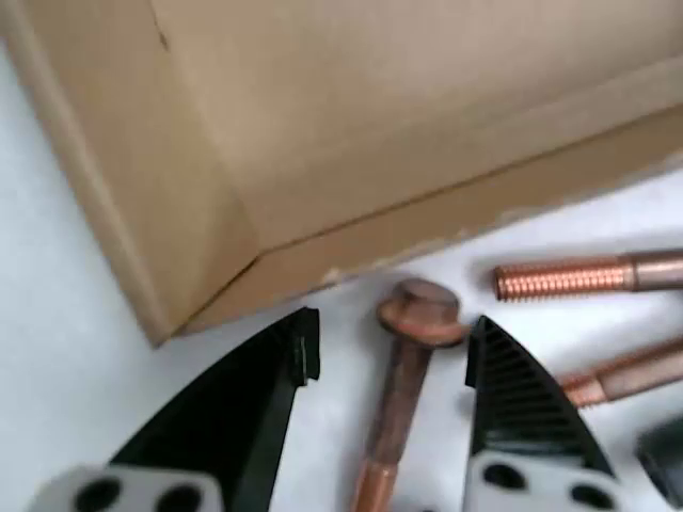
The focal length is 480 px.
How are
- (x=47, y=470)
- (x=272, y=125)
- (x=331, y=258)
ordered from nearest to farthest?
1. (x=331, y=258)
2. (x=272, y=125)
3. (x=47, y=470)

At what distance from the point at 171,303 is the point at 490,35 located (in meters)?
0.09

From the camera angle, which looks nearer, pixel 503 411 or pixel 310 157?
pixel 503 411

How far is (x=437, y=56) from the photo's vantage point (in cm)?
10.5

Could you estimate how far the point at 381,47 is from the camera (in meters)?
0.10

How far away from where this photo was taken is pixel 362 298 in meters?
0.12

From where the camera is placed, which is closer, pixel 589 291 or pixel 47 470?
pixel 589 291

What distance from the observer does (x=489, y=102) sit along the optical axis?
10.7 centimetres

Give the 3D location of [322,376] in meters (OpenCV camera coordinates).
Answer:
(-0.005, 0.031, 0.124)

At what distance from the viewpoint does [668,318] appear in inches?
4.60

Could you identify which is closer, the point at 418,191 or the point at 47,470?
the point at 418,191

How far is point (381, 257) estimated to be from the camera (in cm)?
7.5

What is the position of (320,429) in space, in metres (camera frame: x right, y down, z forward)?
(-0.005, 0.046, 0.127)

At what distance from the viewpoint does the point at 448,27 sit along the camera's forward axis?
104 millimetres

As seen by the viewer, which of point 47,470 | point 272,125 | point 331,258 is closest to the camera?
point 331,258

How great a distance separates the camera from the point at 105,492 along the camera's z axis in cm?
7.2

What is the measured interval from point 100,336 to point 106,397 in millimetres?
17

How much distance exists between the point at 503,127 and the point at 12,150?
115 mm

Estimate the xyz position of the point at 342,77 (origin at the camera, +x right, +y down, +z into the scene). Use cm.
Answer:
(0.0, -4.0, 10.7)

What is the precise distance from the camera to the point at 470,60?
0.10 m

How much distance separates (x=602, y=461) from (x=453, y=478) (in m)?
0.06

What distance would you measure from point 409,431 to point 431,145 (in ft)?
0.23

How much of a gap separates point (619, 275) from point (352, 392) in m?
0.07
